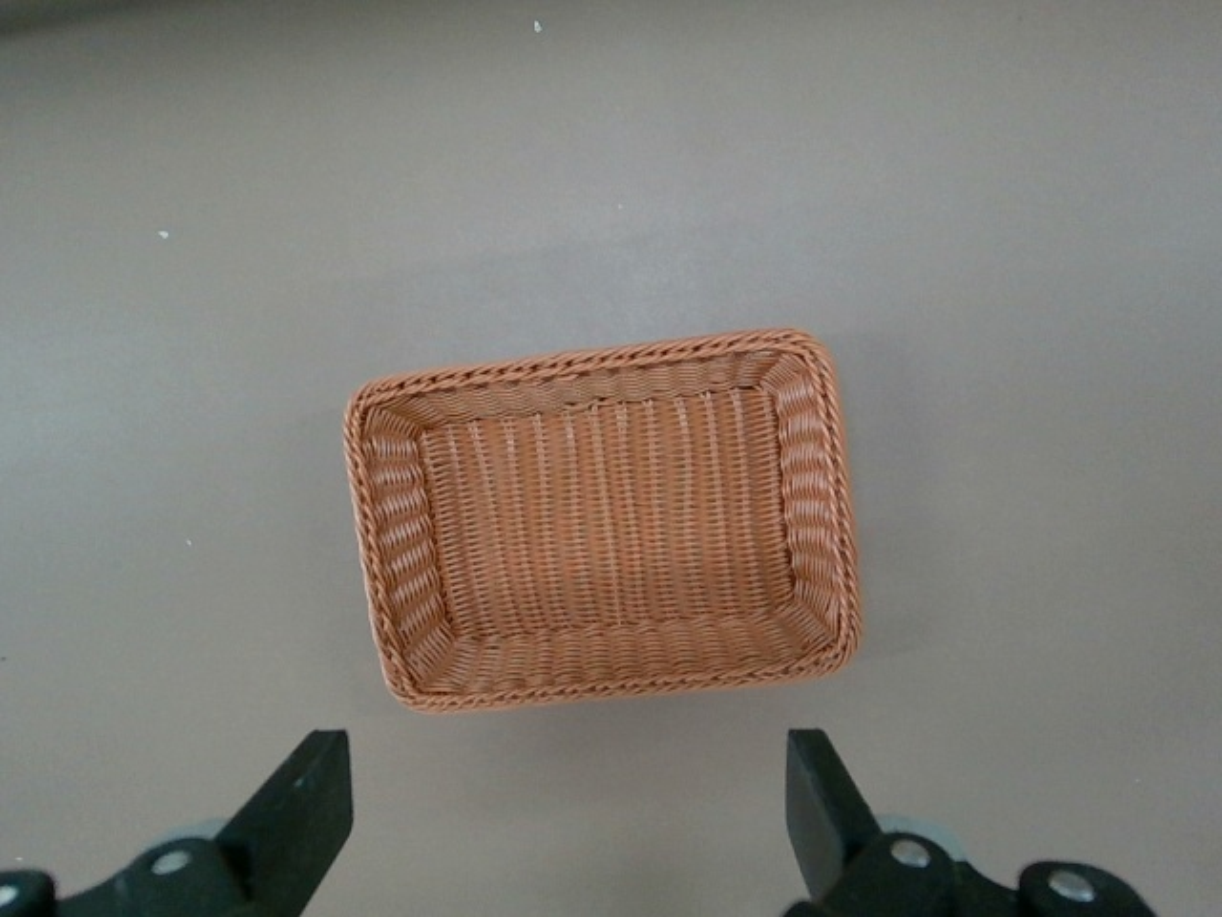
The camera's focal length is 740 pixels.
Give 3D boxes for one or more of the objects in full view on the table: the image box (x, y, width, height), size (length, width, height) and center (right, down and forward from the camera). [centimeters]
- brown wicker basket: [346, 331, 513, 380]; [33.9, 24.3, 6.5]; [-0.4, 4.6, 54.5] cm

